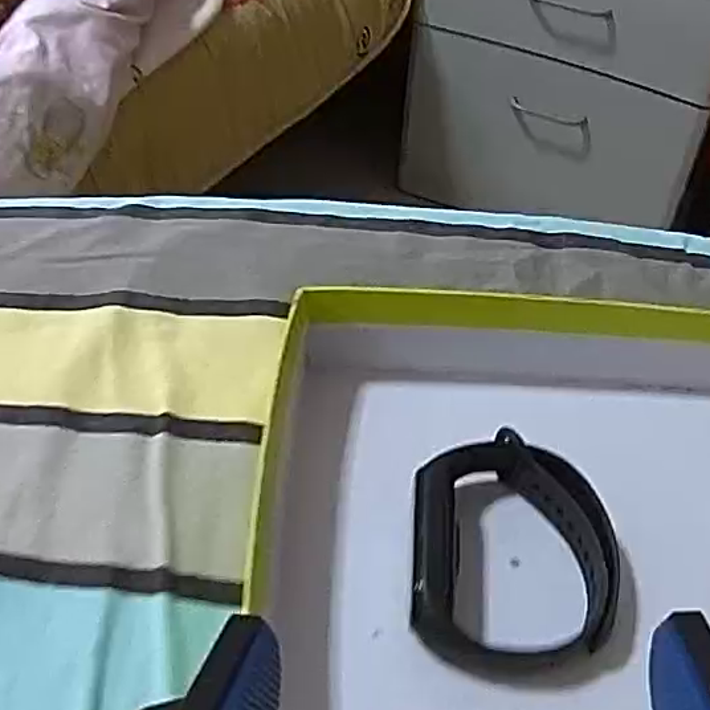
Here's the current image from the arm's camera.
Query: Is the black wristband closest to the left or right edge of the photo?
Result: right
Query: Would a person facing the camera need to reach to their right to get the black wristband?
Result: no
